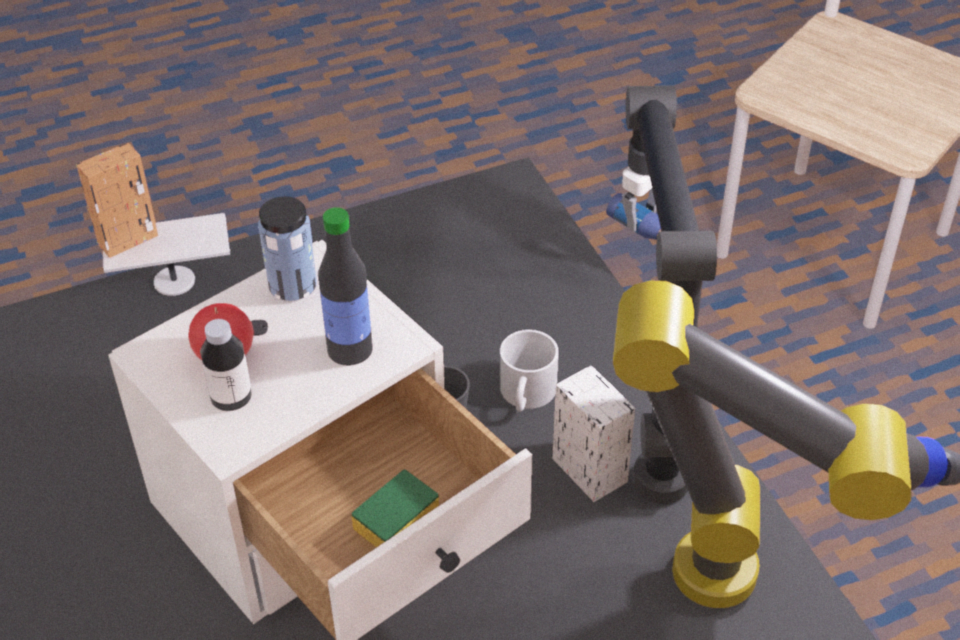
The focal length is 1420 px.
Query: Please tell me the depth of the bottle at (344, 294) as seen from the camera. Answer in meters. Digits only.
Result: 1.74
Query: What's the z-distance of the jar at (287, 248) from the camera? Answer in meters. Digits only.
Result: 1.84
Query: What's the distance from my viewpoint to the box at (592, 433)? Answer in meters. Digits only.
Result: 1.97
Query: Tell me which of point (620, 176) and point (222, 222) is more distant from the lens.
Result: point (620, 176)
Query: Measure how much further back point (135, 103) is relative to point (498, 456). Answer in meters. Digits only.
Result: 1.96
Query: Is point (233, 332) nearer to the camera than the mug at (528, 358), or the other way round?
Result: point (233, 332)
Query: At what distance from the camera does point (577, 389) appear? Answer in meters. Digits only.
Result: 2.00
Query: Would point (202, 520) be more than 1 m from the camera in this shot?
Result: yes
